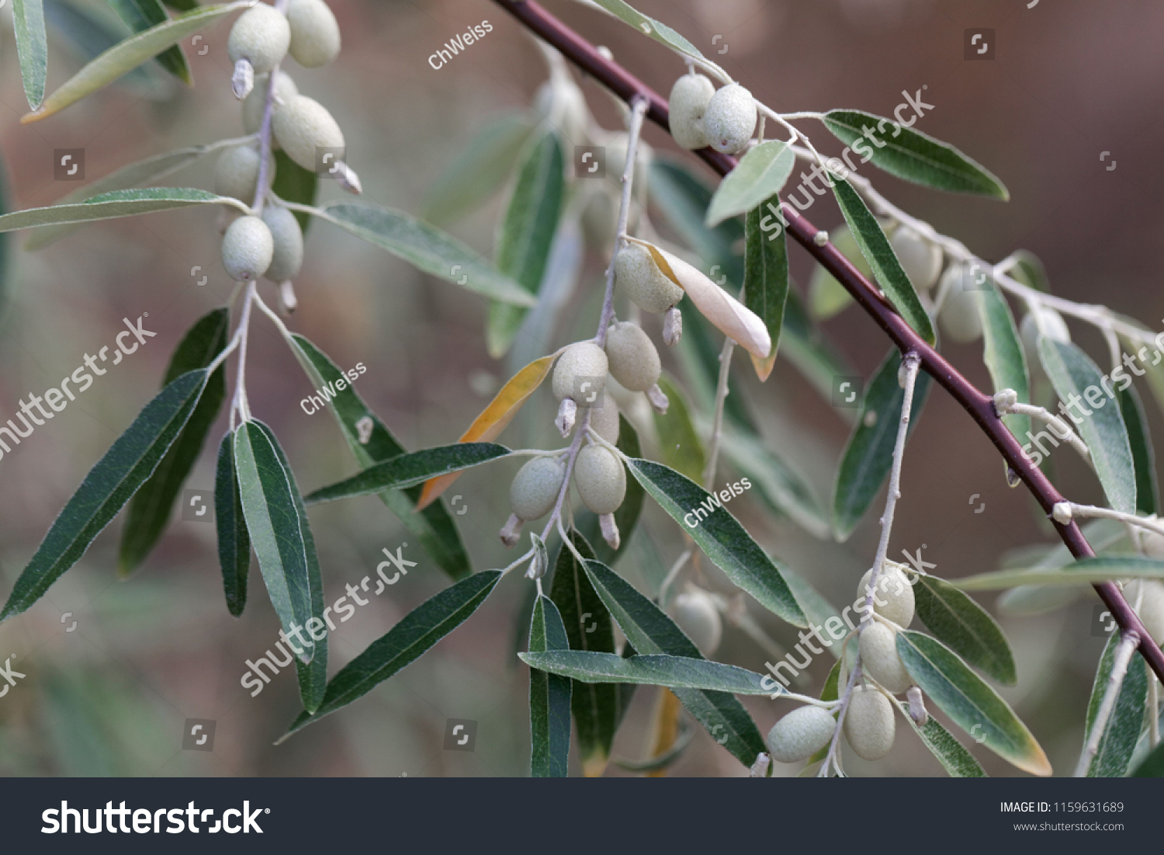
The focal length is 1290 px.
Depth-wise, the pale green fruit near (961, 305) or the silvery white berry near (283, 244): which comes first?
The silvery white berry
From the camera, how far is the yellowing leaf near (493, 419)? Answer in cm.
Roughly 21.0 centimetres
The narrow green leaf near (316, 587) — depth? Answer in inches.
Roughly 8.0 inches
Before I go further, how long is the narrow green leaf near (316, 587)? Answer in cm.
Roughly 4.5 centimetres
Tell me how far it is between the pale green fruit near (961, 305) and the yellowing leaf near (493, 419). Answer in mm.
Roughly 98 millimetres
